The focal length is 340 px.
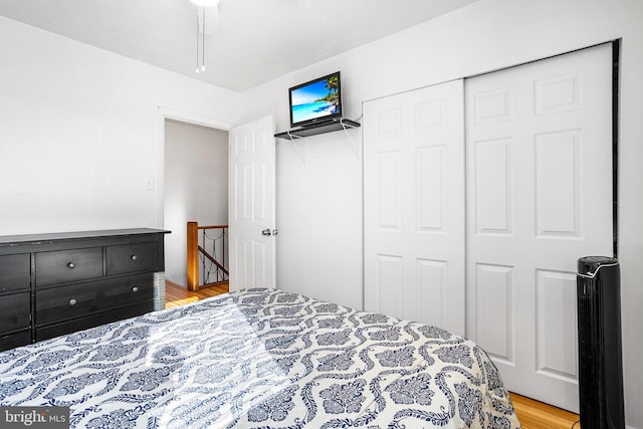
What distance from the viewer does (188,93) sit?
3508 millimetres

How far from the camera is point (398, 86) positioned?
264 centimetres

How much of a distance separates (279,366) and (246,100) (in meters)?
3.39

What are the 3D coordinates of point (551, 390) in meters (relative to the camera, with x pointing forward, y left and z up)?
(2.05, -1.40, -1.07)

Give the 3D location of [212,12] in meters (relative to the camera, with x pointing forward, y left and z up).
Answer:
(2.07, 0.67, 1.24)

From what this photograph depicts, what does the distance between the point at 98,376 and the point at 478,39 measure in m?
2.72

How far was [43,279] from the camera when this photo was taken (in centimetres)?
212

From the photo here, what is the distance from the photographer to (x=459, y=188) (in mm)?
2340

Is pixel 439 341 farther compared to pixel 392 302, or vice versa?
pixel 392 302

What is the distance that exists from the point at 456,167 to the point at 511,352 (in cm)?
127

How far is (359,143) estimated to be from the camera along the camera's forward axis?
2.89 meters

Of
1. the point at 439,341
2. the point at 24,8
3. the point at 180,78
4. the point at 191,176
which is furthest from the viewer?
the point at 191,176

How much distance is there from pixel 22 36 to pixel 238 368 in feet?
9.80

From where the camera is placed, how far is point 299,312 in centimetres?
173

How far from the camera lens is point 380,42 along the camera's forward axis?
108 inches

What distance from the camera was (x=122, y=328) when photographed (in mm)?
1512

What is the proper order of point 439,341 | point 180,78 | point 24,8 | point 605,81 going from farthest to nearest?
point 180,78 > point 24,8 > point 605,81 > point 439,341

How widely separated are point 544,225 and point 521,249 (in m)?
0.19

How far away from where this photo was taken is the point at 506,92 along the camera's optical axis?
7.16 ft

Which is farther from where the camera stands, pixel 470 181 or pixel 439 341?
pixel 470 181

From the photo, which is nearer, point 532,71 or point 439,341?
point 439,341

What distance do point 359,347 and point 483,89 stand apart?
192 centimetres

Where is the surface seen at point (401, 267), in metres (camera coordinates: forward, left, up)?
(2.65, -0.63, -0.42)
